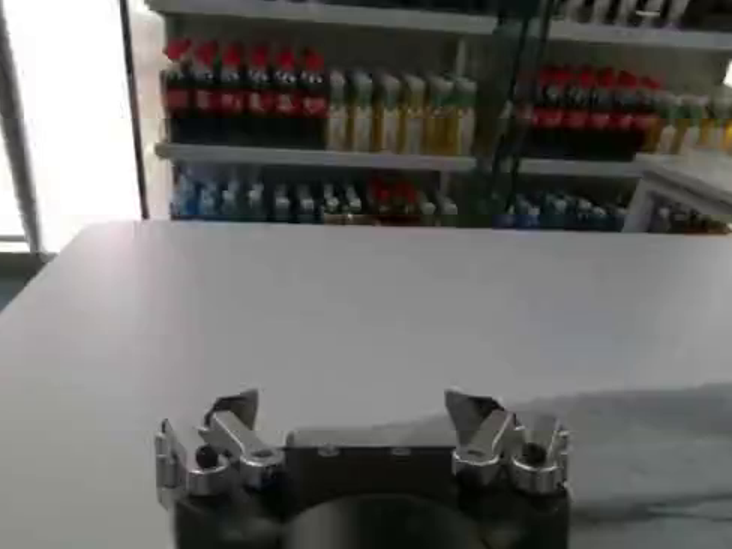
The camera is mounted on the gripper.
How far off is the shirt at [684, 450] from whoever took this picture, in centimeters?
35cm

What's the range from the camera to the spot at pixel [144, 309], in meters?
0.45m

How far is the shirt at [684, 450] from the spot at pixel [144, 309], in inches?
17in

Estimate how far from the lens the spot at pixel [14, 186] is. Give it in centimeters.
181cm

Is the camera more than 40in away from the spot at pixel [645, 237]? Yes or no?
No

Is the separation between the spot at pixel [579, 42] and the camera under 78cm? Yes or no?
No

